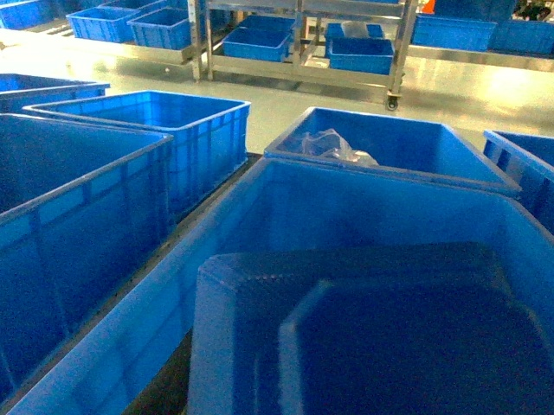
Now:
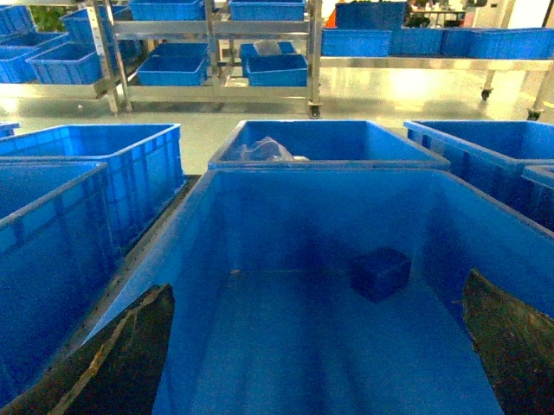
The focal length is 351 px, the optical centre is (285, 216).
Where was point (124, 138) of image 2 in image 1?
[197, 110]
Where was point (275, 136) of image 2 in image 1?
[341, 127]
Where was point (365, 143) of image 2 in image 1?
[435, 149]
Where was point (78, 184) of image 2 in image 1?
[144, 154]
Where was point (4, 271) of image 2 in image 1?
[70, 226]
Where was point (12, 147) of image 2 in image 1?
[100, 106]
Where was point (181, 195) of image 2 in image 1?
[240, 172]
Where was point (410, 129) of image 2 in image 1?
[490, 140]
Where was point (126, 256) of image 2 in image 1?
[179, 223]
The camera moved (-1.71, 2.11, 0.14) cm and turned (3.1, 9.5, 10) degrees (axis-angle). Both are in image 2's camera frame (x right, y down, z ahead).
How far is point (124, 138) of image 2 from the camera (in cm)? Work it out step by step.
Same point in image 1: (197, 110)
Lens distortion: small
Corrected for the turn = (197, 110) rotated by (-3.1, -9.5, -10) degrees = (117, 147)
Shift in y = 147 - 138 = 9 px, too small to triangulate
Depth by eye ≈ 92.5 cm
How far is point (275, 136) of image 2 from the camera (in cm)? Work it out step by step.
Same point in image 1: (341, 127)
Lens distortion: small
Corrected for the turn = (341, 127) rotated by (-3.1, -9.5, -10) degrees = (268, 144)
Shift in y = 144 - 136 = 8 px, too small to triangulate
Depth by eye ≈ 92.8 cm
